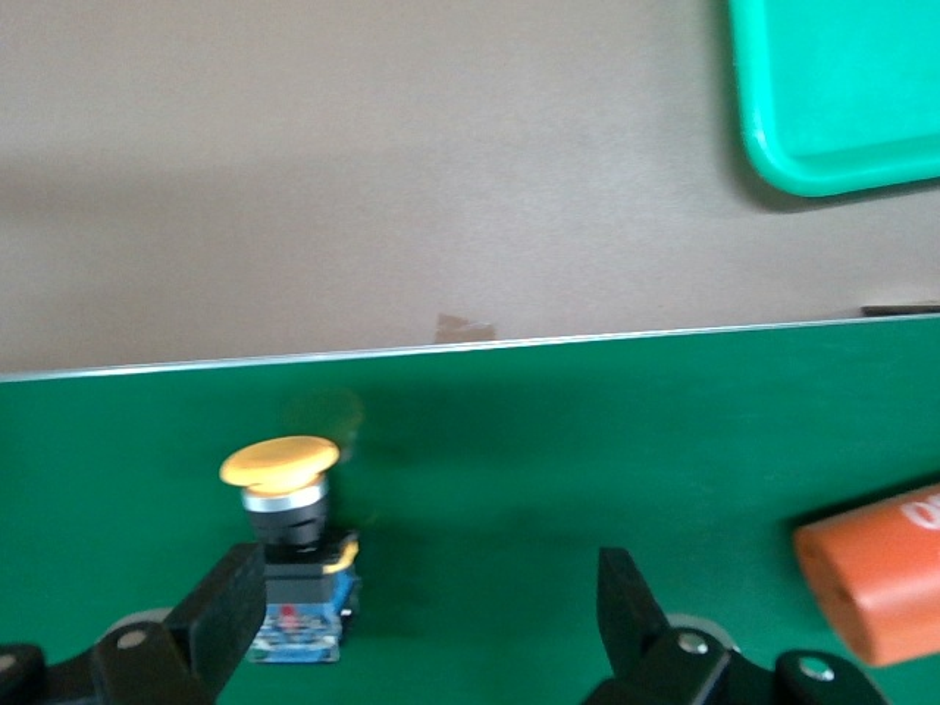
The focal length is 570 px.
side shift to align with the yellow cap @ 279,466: Left: 6 cm
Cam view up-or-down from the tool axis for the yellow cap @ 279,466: Up
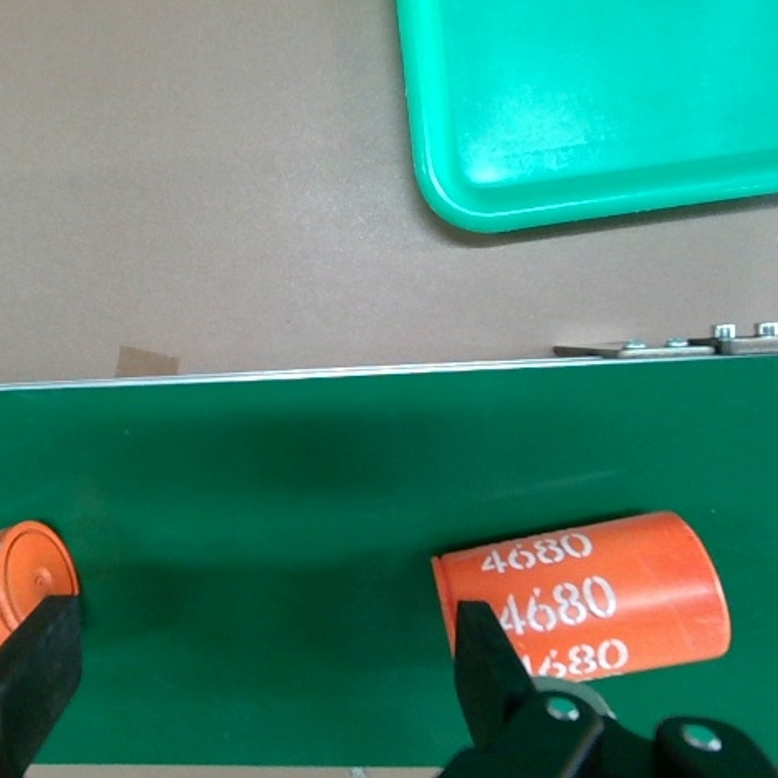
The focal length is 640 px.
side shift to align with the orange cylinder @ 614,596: Right: 10 cm
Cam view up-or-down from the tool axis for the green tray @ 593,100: Up
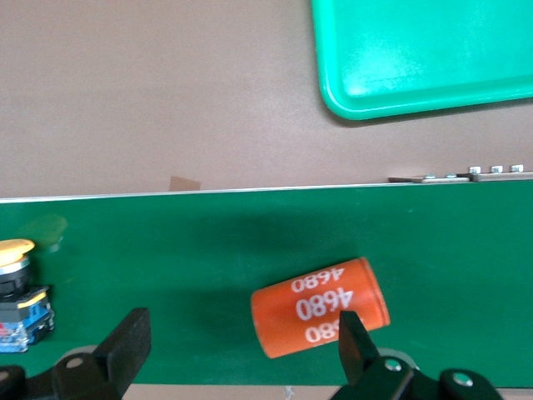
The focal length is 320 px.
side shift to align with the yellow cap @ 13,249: Left: 17 cm
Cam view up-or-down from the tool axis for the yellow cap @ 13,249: Up
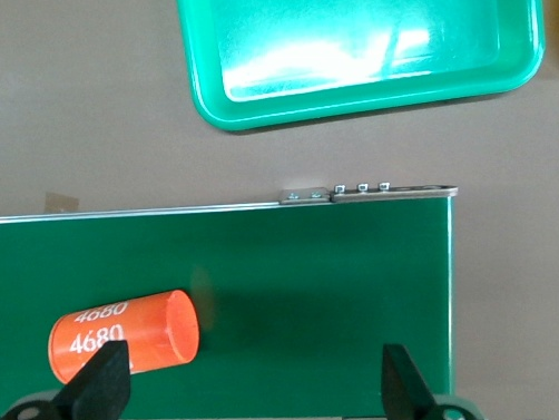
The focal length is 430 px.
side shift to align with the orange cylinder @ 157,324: Left: 7 cm
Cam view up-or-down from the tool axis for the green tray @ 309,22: Up
